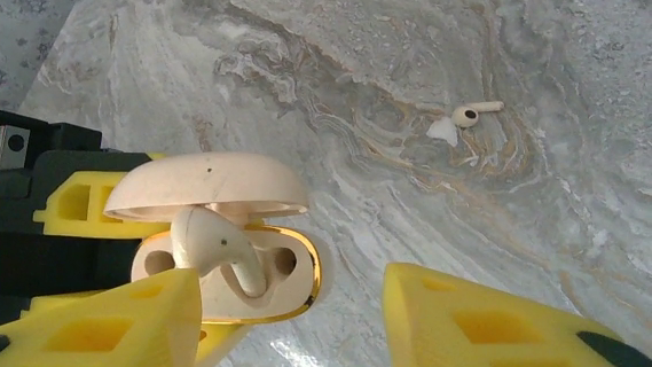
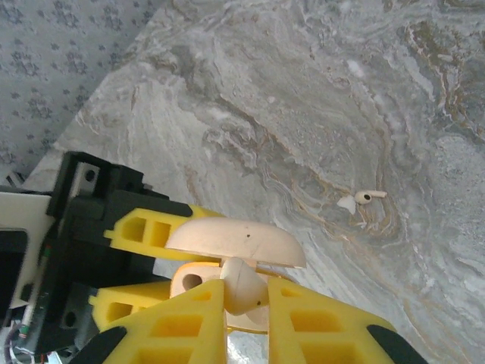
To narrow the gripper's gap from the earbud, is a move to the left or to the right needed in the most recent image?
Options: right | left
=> right
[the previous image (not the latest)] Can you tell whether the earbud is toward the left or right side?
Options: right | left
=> left
